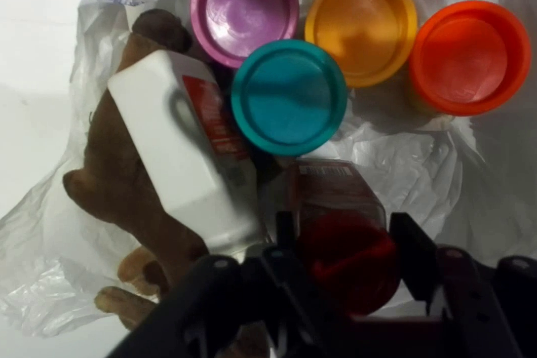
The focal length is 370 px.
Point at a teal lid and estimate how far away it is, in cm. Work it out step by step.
Pixel: (288, 97)
Edge pixels: (247, 138), (330, 56)
Apparent span = √((330 - 247)² + (138 - 56)²) = 117 px
Real span ≈ 4.9 cm
Depth = focal length · real span / apparent span = 370 · 4.9 / 117 = 15.5 cm
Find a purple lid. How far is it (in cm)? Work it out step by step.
Pixel: (245, 25)
Edge pixels: (193, 34), (295, 34)
Apparent span = 295 - 193 = 102 px
Real span ≈ 4.8 cm
Depth = focal length · real span / apparent span = 370 · 4.8 / 102 = 17.4 cm
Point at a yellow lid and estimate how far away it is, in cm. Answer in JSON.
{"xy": [360, 37], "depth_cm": 17.3}
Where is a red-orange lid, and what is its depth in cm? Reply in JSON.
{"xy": [471, 57], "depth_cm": 17.2}
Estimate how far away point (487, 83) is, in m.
0.172
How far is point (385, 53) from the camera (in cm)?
17.4
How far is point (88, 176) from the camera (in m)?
0.208
